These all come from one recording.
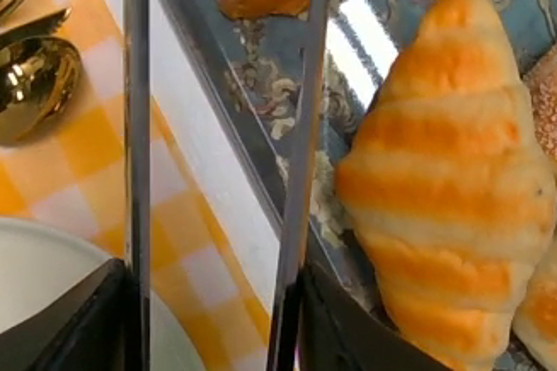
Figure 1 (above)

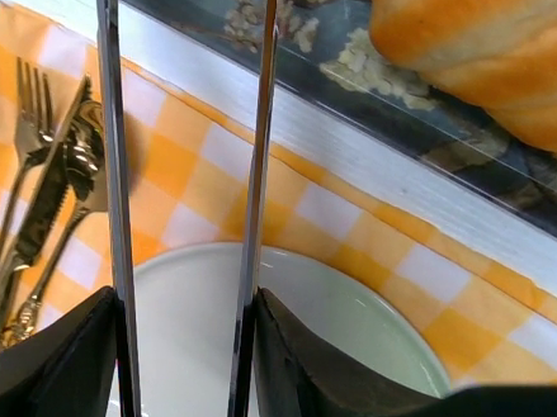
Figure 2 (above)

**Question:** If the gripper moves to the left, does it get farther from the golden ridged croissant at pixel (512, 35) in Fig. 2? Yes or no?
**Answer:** yes

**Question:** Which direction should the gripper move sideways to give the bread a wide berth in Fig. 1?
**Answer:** left

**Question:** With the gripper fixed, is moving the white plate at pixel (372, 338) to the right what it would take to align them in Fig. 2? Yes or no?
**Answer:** no

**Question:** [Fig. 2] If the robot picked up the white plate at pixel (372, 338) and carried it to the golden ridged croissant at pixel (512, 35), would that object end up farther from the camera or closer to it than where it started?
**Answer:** closer

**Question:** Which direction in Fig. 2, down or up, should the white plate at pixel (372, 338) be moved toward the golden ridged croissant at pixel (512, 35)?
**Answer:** up

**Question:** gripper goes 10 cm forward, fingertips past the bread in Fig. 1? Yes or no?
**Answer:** yes

